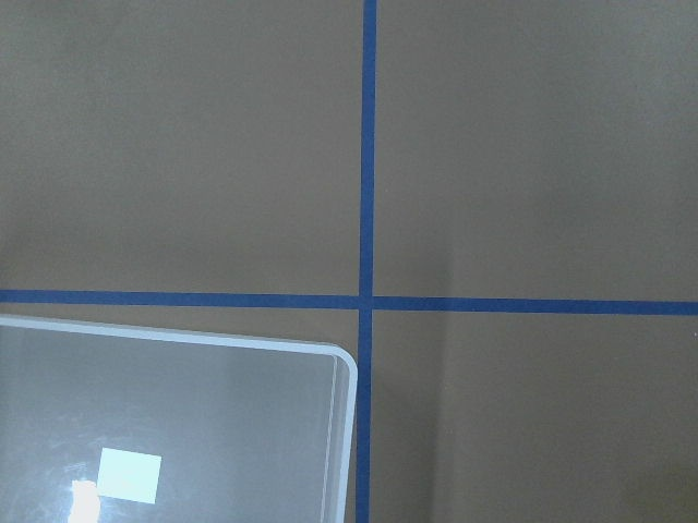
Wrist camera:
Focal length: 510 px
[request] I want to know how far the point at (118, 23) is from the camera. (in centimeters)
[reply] The depth is 39.4 cm.
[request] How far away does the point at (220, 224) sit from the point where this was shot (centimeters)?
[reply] Roughly 38.3 cm.
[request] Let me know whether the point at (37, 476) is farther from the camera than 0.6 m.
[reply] no
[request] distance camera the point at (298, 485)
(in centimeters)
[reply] Around 37.0 cm.
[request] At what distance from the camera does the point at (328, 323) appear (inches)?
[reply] The camera is 14.8 in from the point at (328, 323).
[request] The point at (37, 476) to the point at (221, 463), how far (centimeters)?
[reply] roughly 13.8 cm
